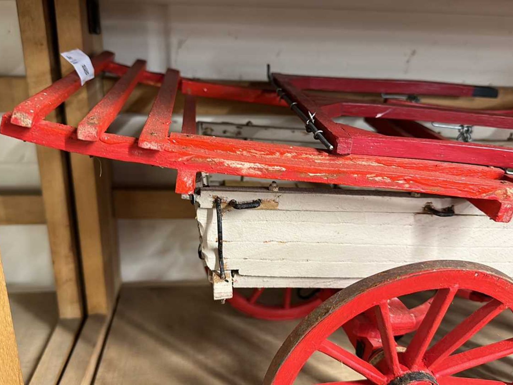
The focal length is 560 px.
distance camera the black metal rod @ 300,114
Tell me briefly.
Maybe 34.0 cm.

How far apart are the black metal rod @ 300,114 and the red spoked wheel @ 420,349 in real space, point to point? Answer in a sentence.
They're about 15.6 cm apart.

